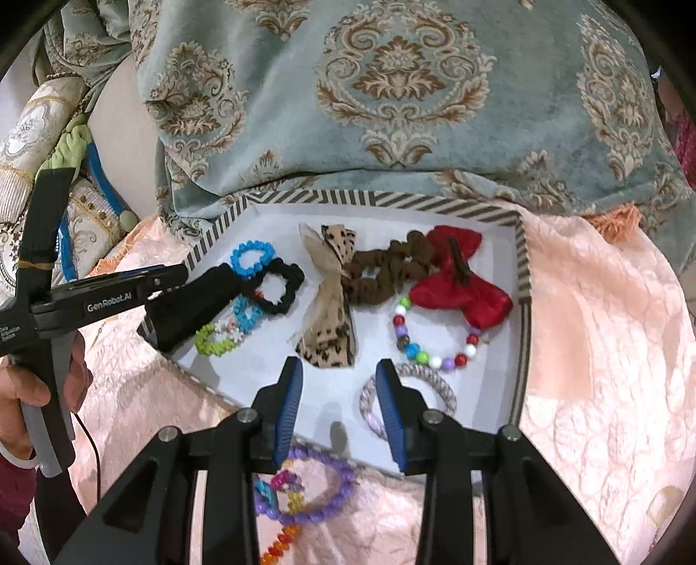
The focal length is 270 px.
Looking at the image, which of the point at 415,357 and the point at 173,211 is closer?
the point at 415,357

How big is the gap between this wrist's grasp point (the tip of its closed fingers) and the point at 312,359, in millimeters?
66

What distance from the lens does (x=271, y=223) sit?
12.51 inches

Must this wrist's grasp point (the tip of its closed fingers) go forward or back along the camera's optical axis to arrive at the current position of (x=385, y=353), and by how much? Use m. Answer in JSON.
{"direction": "forward", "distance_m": 0.057}

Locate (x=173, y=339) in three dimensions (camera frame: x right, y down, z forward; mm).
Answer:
(-158, 41, 220)

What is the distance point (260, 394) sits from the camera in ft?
0.30

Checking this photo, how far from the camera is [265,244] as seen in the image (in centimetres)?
29.0

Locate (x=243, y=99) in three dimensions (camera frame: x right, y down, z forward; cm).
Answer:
(-13.5, -28.8, 29.2)

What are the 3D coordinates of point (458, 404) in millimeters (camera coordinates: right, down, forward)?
(78, 69, 149)

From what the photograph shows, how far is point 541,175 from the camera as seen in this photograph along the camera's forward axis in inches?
8.30

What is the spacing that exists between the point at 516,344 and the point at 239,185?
38.9 centimetres

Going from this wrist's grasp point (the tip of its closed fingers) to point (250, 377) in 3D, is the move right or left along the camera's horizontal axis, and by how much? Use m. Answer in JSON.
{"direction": "left", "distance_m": 0.071}

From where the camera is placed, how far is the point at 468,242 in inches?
8.28

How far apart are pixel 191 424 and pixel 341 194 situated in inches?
10.57

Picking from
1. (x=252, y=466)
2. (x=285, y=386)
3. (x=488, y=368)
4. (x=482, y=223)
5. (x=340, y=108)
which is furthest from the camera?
(x=340, y=108)

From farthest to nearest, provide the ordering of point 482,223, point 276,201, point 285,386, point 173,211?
point 173,211 > point 276,201 > point 482,223 > point 285,386

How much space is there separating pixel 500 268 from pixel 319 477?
0.21m

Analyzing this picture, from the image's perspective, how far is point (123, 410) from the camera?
0.20 m

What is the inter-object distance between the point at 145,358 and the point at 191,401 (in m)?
0.11

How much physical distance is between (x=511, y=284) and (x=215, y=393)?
253 millimetres

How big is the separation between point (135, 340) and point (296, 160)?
1.021ft

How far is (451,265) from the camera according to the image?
0.19m

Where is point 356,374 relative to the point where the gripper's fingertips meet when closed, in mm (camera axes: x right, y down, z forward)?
(13, 18, 53)

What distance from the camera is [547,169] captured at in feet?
0.67

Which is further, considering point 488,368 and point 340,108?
point 340,108

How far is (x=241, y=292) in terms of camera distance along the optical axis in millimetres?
246

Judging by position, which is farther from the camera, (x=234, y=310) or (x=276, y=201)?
(x=276, y=201)
